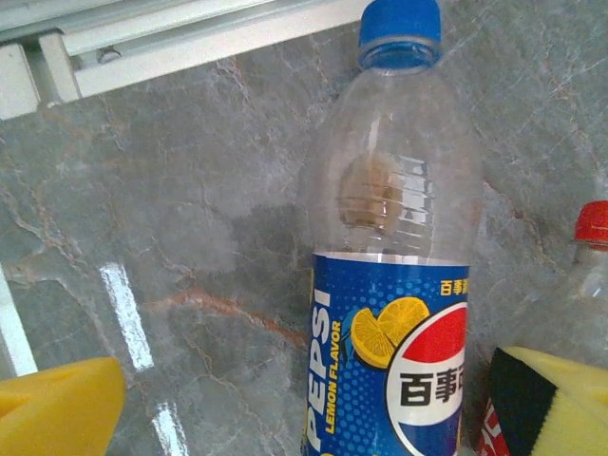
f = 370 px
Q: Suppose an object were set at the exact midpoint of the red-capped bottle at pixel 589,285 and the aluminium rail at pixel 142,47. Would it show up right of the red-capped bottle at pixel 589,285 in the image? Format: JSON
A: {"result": "no"}
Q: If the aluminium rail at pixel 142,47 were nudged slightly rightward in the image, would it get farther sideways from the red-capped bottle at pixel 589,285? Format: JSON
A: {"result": "no"}
